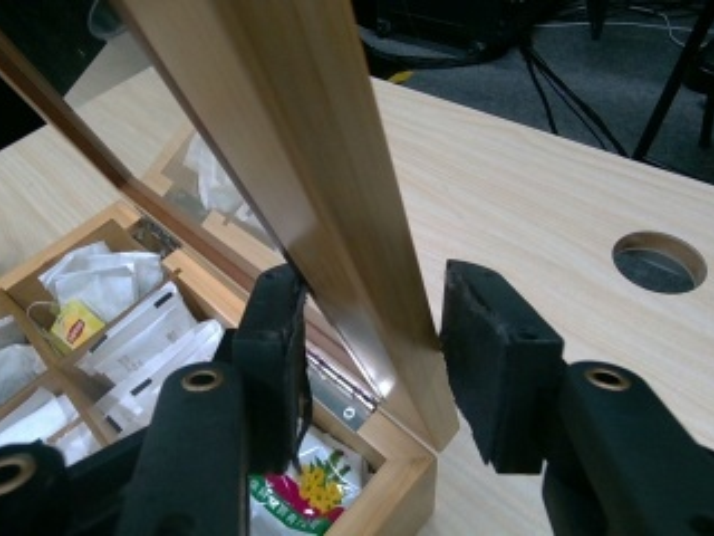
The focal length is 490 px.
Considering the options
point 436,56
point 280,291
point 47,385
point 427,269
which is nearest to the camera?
point 280,291

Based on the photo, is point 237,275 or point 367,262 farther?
point 237,275

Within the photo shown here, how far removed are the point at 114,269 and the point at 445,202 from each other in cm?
22.6

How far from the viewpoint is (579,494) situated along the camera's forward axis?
2.73 inches

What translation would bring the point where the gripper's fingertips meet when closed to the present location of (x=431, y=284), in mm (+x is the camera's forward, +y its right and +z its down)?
(197, 44, 4)

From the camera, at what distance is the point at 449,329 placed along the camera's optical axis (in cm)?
9.9

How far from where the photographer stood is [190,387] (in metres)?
0.066

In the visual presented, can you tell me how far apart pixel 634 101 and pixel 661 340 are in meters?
1.463

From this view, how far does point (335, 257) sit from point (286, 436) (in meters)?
0.029

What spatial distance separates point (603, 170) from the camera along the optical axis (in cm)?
36.2

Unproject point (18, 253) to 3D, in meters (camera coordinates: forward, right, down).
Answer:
(0.371, -0.270, -0.012)

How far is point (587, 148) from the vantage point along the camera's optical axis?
381 mm

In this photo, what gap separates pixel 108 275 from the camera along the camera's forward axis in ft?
0.799

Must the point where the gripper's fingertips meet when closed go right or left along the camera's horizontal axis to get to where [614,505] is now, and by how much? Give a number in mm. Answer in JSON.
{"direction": "right", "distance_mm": 25}

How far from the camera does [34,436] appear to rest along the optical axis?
20.1 cm

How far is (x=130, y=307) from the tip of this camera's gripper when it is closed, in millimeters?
158

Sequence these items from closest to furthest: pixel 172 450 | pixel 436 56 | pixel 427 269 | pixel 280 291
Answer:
pixel 172 450, pixel 280 291, pixel 427 269, pixel 436 56

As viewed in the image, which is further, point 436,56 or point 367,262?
point 436,56

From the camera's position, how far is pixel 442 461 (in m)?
0.240

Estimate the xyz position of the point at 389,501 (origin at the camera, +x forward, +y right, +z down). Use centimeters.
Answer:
(16.1, 1.1, 7.7)

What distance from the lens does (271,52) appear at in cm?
4.6

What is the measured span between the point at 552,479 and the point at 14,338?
26.8 centimetres

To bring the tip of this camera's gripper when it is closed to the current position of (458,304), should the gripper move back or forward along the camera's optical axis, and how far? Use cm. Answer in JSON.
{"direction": "back", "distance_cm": 2.0}

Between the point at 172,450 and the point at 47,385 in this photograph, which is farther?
the point at 47,385

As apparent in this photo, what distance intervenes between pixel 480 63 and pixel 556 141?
1465 mm

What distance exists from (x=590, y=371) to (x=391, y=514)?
114 millimetres

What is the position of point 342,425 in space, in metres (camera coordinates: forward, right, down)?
(0.184, -0.006, 0.060)
